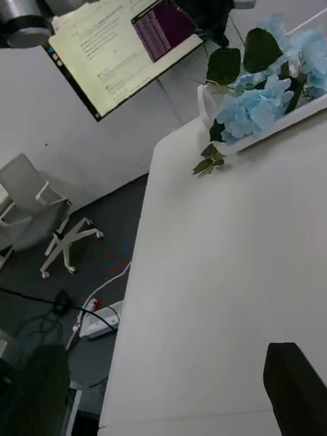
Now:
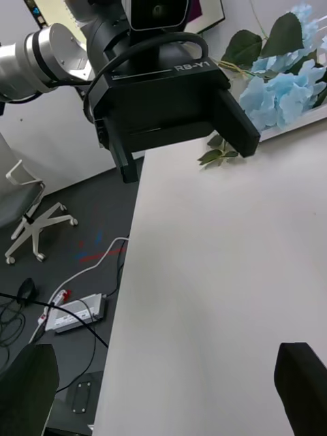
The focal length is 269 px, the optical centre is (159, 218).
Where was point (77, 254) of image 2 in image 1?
[104, 264]
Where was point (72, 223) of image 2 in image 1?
[98, 236]
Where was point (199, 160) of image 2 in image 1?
[193, 170]
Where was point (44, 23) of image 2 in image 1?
[58, 59]
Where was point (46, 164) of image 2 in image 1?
[71, 183]
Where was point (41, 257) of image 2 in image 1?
[73, 269]
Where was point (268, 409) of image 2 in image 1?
[231, 367]
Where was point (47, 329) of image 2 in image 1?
[81, 336]
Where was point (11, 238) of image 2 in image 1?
[45, 254]
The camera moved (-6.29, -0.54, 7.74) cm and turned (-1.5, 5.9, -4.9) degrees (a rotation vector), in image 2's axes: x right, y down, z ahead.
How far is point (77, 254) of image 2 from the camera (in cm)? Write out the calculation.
Same point in image 1: (104, 264)
Lens distortion: small
With the camera's turn undone = (104, 264) rotated by (1.5, -5.9, 4.9) degrees = (71, 252)
Disparity in x = 71 - 77 = -6 px, too small to triangulate
Depth ~ 204.9 cm
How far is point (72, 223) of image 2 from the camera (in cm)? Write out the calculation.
Same point in image 1: (98, 236)
Lens distortion: small
With the camera's turn undone = (98, 236) rotated by (1.5, -5.9, 4.9) degrees = (67, 223)
Disparity in x = 67 - 72 = -5 px, too small to triangulate
Depth ~ 238.4 cm
